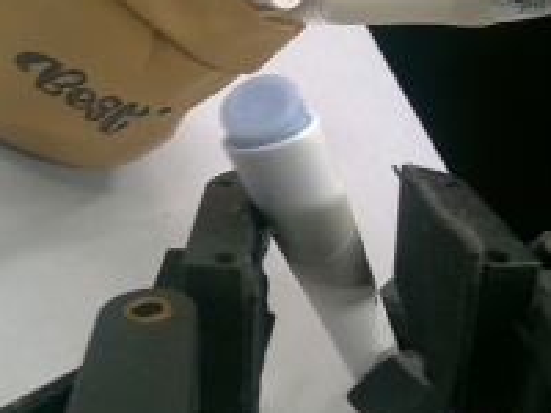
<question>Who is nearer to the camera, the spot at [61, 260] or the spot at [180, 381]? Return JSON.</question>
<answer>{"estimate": "spot at [180, 381]"}</answer>
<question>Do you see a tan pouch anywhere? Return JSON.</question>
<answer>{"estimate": true}</answer>
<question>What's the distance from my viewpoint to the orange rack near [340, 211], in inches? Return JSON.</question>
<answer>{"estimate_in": null}</answer>
